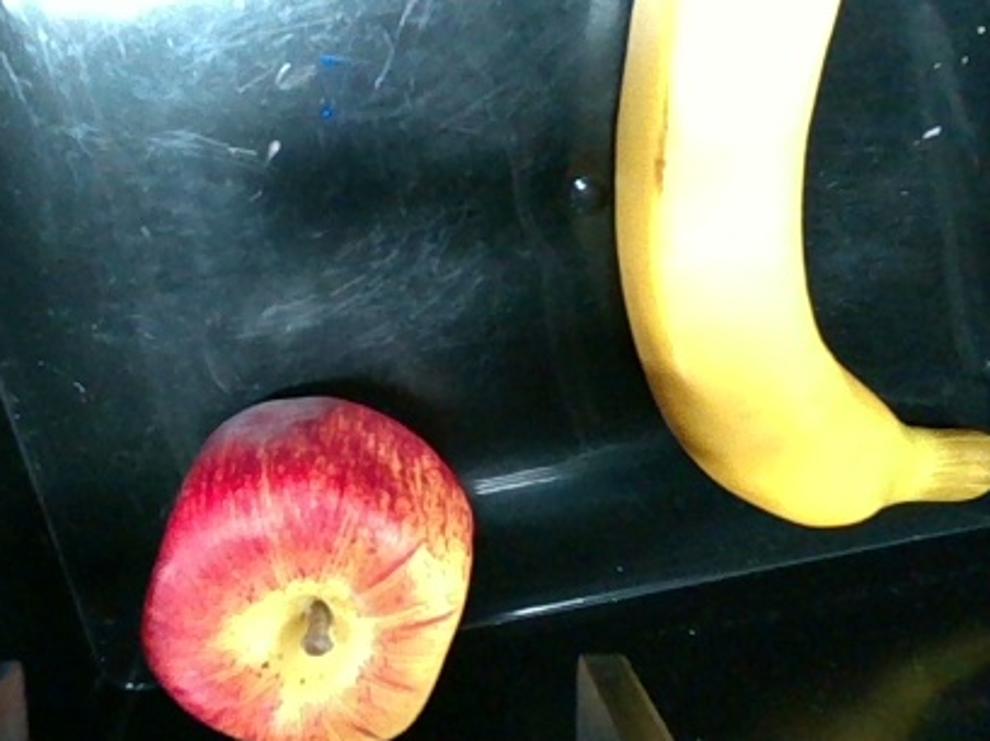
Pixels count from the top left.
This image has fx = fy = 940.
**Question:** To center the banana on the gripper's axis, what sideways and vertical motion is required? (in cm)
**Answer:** Right by 8.5 centimeters, then up by 9.1 centimeters

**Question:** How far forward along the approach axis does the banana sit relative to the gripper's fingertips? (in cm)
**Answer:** About 2.8 centimeters

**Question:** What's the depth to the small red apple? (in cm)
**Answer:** About 17.9 centimeters

